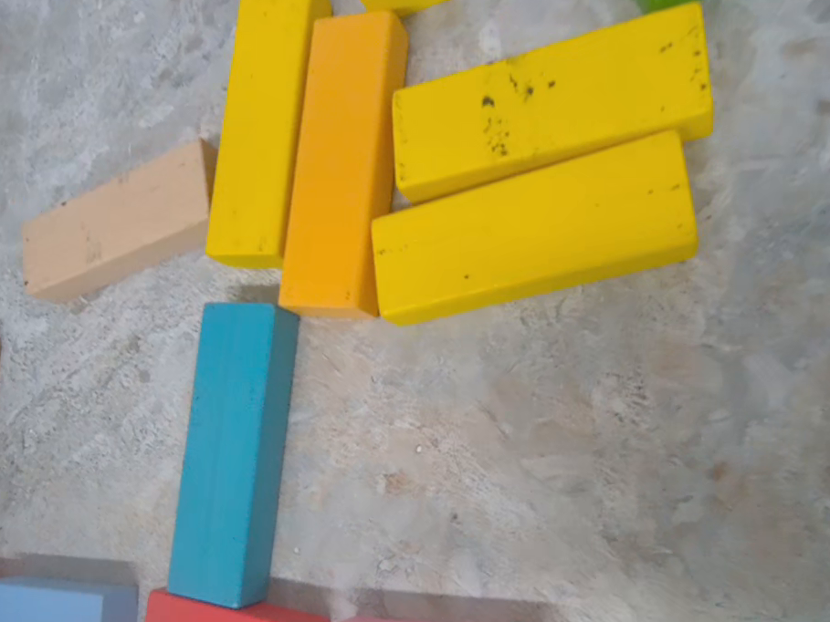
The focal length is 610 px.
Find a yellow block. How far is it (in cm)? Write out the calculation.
Pixel: (614, 85)
Edges: (394, 139), (709, 67)
Apparent size = √((709 − 394)² + (139 − 67)²) = 323 px
Actual size ≈ 9.1 cm
Depth = focal length × actual size / apparent size = 610 × 9.1 / 323 = 17.2 cm
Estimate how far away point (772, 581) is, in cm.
15.4
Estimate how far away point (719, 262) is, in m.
0.167
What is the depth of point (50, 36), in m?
0.276
